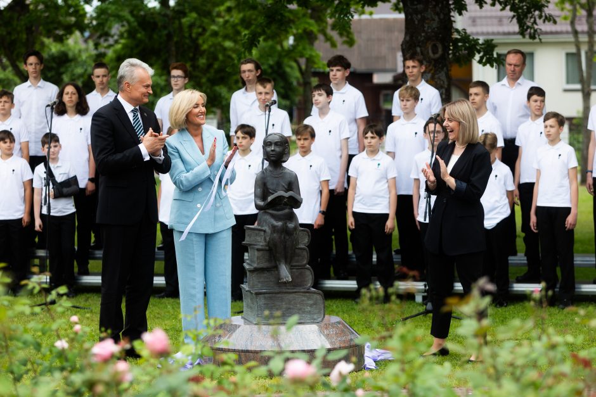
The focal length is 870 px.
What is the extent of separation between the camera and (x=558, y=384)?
3605 mm

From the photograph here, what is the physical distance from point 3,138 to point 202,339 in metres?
5.38

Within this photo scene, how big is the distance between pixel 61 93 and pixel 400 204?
179 inches

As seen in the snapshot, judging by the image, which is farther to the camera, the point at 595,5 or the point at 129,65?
the point at 595,5

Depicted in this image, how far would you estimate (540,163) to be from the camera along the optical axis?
9797 millimetres

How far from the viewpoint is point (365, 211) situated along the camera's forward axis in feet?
33.2

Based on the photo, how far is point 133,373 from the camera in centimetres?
356

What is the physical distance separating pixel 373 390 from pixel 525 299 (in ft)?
22.6

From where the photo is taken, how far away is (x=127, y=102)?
708 cm

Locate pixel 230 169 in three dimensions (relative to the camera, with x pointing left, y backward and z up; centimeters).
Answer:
(55, -709, 24)

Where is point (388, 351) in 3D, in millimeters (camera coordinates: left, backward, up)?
(-797, -7684, -1354)

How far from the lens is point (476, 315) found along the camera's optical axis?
3.45m

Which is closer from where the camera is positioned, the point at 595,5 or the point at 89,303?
the point at 89,303

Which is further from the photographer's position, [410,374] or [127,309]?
[127,309]

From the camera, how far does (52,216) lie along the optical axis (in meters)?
10.6

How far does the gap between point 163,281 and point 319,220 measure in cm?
224

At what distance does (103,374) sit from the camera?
3129 millimetres

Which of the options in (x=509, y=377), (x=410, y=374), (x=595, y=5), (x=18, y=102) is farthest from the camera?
(x=595, y=5)

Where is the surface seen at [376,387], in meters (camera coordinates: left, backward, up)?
(-0.33, -3.68, -0.80)

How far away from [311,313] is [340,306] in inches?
111

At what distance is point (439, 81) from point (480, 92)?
2.38 meters

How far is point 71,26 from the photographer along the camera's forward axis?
1994 centimetres

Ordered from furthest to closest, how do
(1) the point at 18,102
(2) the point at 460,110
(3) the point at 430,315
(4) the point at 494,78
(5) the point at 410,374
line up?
(4) the point at 494,78, (1) the point at 18,102, (3) the point at 430,315, (2) the point at 460,110, (5) the point at 410,374
